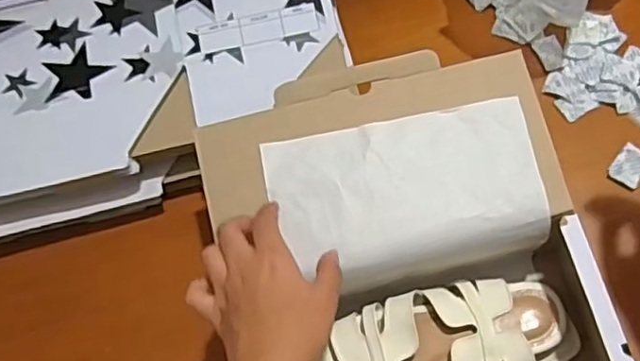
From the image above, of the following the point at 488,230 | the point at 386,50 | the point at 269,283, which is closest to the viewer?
the point at 269,283

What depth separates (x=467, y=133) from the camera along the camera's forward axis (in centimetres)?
50.5

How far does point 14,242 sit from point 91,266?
0.077 metres

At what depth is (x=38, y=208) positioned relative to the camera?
0.629 m

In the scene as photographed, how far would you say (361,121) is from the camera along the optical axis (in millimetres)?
526

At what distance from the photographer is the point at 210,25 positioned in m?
0.627

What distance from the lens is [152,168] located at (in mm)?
633

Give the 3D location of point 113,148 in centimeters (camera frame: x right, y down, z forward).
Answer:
(-18.0, -2.7, 61.0)

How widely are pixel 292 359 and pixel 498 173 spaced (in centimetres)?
21.9

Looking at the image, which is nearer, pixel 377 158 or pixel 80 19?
pixel 377 158

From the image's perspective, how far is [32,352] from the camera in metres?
0.615

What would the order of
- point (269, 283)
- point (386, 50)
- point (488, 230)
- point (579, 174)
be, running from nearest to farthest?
point (269, 283) → point (488, 230) → point (579, 174) → point (386, 50)

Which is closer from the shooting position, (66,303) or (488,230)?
(488,230)

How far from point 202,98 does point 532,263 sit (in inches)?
13.15

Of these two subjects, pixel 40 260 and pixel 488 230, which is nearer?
pixel 488 230

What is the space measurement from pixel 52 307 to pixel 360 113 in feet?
1.110

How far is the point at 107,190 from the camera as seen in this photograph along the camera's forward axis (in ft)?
2.061

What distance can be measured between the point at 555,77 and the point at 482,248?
0.831ft

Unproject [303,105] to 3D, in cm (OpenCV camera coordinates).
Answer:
(-1.1, -6.1, 53.3)

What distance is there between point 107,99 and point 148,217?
0.388 ft

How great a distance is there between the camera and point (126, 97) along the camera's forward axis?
61.2 centimetres

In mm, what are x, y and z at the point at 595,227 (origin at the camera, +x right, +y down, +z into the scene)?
(261, 44, 569)

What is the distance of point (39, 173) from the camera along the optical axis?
0.614 m
